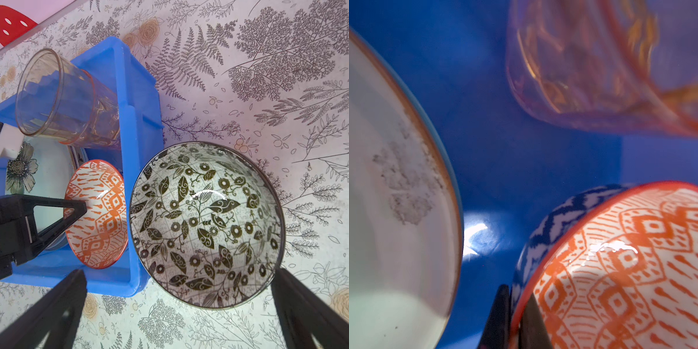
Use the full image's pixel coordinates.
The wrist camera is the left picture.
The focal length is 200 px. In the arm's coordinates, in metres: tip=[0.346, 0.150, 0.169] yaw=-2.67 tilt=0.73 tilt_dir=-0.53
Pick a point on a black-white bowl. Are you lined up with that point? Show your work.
Black-white bowl: at (205, 223)
Going straight down, the gripper lands at: (223, 241)
Error right in the picture ≈ -0.018 m
Error up in the picture ≈ 0.014 m
Picture right, in the arm's axes = (cos(yaw), sin(yaw)) = (cos(-2.67), sin(-2.67)) = (-0.891, -0.454)
Picture up, in the arm's axes = (-sin(yaw), cos(yaw)) = (0.454, -0.891)
Move = error right * picture right + error up * picture up = -0.018 * (-0.891, -0.454) + 0.014 * (0.454, -0.891) = (0.022, -0.004) m
Target = tip + move = (0.346, 0.150) + (0.022, -0.004) = (0.368, 0.146) m
Distance to move = sqrt(0.022^2 + (-0.004)^2) = 0.022 m
Lined up (within 0.02 m)? 0.022 >= 0.02, so no
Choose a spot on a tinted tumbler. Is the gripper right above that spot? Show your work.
Tinted tumbler: at (64, 96)
Going straight down, the gripper lands at: (223, 241)
Error right in the picture ≈ -0.126 m
Error up in the picture ≈ 0.125 m
Picture right, in the arm's axes = (cos(yaw), sin(yaw)) = (cos(-2.67), sin(-2.67)) = (-0.891, -0.454)
Picture up, in the arm's axes = (-sin(yaw), cos(yaw)) = (0.454, -0.891)
Move = error right * picture right + error up * picture up = -0.126 * (-0.891, -0.454) + 0.125 * (0.454, -0.891) = (0.169, -0.054) m
Target = tip + move = (0.346, 0.150) + (0.169, -0.054) = (0.515, 0.096) m
Distance to move = sqrt(0.169^2 + (-0.054)^2) = 0.177 m
Lined up (within 0.02 m)? 0.177 >= 0.02, so no
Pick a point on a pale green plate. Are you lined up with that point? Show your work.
Pale green plate: at (45, 169)
Going straight down, the gripper lands at: (223, 241)
Error right in the picture ≈ -0.319 m
Error up in the picture ≈ 0.086 m
Picture right, in the arm's axes = (cos(yaw), sin(yaw)) = (cos(-2.67), sin(-2.67)) = (-0.891, -0.454)
Picture up, in the arm's axes = (-sin(yaw), cos(yaw)) = (0.454, -0.891)
Move = error right * picture right + error up * picture up = -0.319 * (-0.891, -0.454) + 0.086 * (0.454, -0.891) = (0.323, 0.068) m
Target = tip + move = (0.346, 0.150) + (0.323, 0.068) = (0.669, 0.218) m
Distance to move = sqrt(0.323^2 + 0.068^2) = 0.330 m
Lined up (within 0.02 m)? 0.330 >= 0.02, so no
